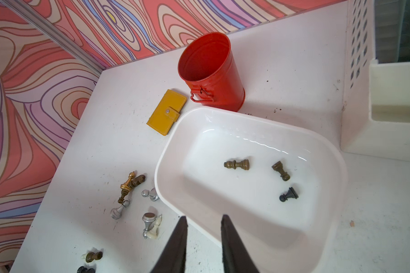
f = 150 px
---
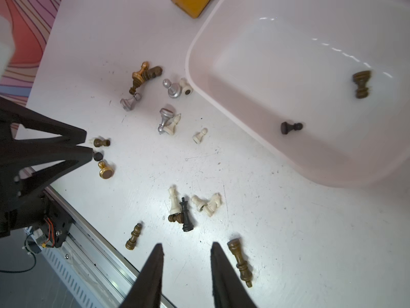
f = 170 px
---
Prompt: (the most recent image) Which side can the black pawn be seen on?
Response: right

